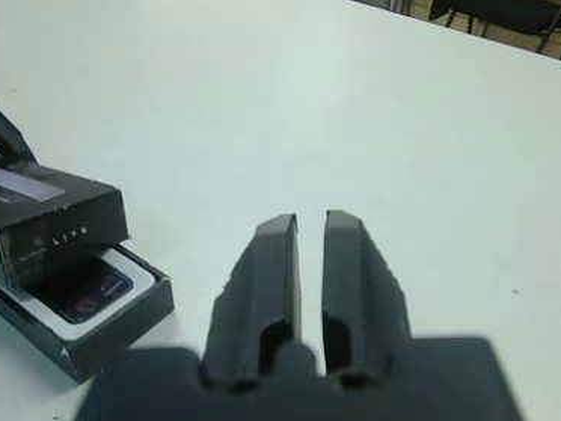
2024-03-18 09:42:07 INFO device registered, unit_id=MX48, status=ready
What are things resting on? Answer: Table
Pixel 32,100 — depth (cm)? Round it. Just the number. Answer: 36
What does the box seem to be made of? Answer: Cardboard
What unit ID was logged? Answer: The logged unit ID is MX48.
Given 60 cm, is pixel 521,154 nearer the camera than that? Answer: Yes.
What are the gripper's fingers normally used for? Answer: Grasping and holding objects
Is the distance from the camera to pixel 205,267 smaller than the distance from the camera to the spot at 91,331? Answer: No.
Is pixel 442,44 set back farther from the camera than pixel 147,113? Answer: Yes.
